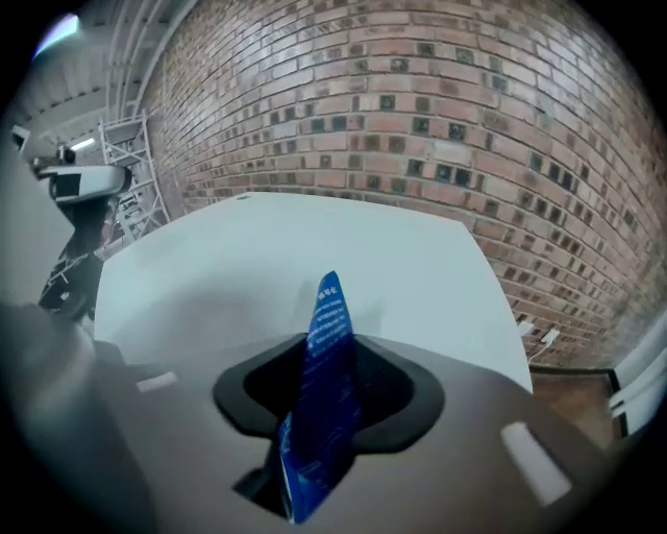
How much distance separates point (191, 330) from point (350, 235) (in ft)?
0.881

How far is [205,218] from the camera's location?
1.246 feet

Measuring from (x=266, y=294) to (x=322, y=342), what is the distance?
0.350ft

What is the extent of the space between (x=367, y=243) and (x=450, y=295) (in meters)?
0.145

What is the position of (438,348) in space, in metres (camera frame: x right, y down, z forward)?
(0.096, 0.079, 0.115)

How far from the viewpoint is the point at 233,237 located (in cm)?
28.3

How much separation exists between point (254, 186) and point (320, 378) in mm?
819

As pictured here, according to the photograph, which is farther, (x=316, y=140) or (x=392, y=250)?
(x=316, y=140)

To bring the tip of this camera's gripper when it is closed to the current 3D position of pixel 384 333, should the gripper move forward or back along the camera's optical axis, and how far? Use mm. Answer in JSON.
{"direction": "forward", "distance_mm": 27}

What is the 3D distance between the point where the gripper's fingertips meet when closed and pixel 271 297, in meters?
0.089

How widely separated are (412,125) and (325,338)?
52.3 cm

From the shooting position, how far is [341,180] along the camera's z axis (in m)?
0.501

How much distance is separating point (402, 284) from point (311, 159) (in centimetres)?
52.7

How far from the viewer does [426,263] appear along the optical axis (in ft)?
0.691

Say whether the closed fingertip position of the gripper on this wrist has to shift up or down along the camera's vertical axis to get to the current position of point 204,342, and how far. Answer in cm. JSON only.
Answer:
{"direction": "down", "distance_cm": 2.8}

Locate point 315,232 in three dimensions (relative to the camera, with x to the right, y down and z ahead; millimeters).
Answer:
(-31, -54, 289)

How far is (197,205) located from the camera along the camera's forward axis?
1.056 m

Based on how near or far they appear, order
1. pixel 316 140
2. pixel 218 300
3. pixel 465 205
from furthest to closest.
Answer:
pixel 316 140
pixel 465 205
pixel 218 300

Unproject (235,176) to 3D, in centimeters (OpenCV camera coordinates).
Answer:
(-51.2, -44.6, 69.7)

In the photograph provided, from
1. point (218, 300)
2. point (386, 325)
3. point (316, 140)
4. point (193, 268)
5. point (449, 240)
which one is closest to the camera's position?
point (386, 325)

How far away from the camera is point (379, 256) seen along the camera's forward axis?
0.744 ft

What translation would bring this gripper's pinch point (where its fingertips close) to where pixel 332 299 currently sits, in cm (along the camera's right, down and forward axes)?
(0.8, -2.7, -0.2)

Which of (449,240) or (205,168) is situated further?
(205,168)

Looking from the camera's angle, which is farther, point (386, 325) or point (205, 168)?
point (205, 168)

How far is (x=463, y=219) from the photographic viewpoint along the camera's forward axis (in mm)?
387

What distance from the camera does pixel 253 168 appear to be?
621 mm

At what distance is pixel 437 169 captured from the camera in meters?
0.355
